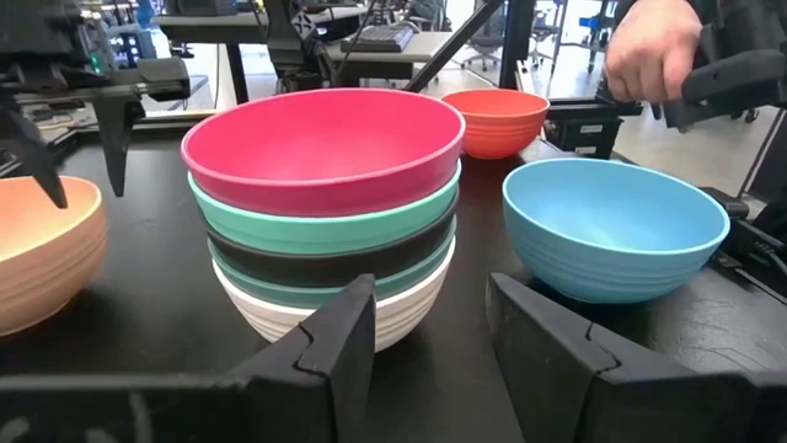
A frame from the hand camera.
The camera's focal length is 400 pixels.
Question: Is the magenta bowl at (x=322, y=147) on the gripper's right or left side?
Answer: left

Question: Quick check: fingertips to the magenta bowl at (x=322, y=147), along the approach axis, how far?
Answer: roughly 19.0 cm

